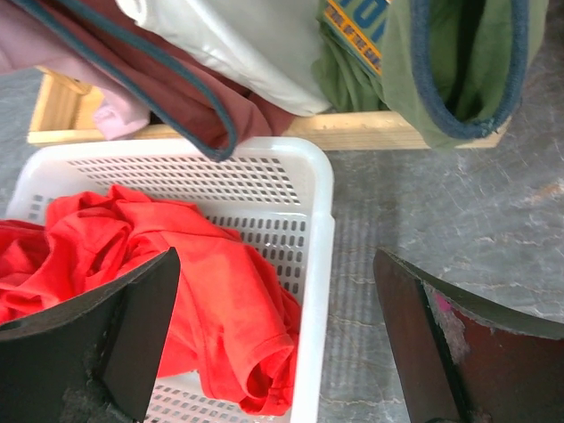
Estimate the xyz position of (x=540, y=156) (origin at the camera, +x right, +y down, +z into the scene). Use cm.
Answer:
(23.0, -4.9, 30.7)

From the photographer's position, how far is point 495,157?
0.319 m

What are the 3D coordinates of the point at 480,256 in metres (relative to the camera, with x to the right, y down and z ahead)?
(0.175, 0.039, 0.305)

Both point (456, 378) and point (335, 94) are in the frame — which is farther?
point (335, 94)

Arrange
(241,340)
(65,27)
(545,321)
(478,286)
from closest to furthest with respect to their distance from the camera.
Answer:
1. (545,321)
2. (65,27)
3. (241,340)
4. (478,286)

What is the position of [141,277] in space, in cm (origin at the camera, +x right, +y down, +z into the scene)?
(-4.5, 2.1, 11.1)

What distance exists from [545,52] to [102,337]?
1.376ft

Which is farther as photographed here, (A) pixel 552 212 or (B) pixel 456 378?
(A) pixel 552 212

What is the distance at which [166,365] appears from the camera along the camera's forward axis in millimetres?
362

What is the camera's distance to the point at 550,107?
12.34 inches

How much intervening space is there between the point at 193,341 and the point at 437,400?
0.890 feet

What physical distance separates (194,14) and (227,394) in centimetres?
29.8

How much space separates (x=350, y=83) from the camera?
1.096 feet

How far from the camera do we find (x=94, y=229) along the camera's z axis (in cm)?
35.2

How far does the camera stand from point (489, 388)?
0.069m

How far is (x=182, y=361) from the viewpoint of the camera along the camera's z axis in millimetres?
354

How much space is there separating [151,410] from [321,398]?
0.161 meters

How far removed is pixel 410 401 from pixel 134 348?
0.088m

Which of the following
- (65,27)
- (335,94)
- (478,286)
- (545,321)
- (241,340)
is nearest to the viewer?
(545,321)

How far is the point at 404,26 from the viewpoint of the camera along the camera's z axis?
154 mm

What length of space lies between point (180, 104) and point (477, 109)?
0.631ft

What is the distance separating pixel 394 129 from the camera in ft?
1.014

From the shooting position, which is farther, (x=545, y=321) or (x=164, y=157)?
(x=164, y=157)
